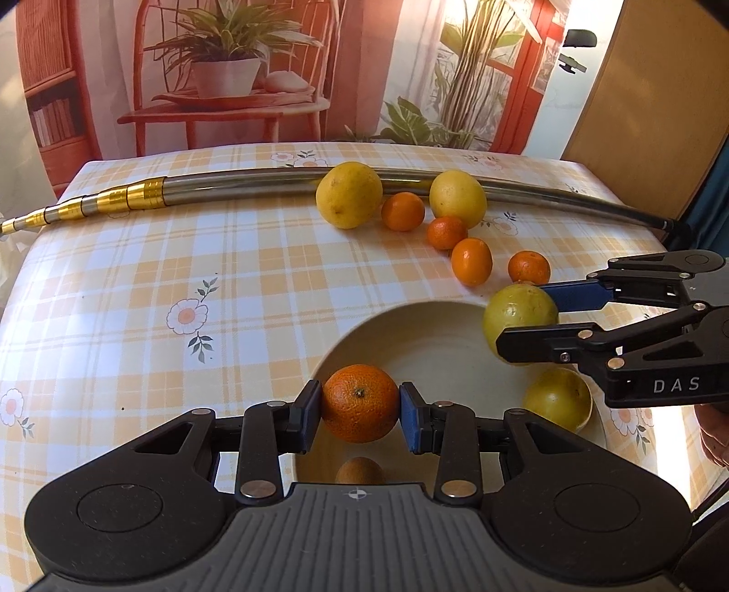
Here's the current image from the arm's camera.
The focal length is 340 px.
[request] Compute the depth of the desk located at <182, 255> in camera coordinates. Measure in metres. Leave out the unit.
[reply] 0.252
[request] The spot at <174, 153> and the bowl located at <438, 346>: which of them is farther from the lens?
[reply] spot at <174, 153>
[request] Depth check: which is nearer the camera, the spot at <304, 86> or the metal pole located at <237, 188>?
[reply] metal pole located at <237, 188>
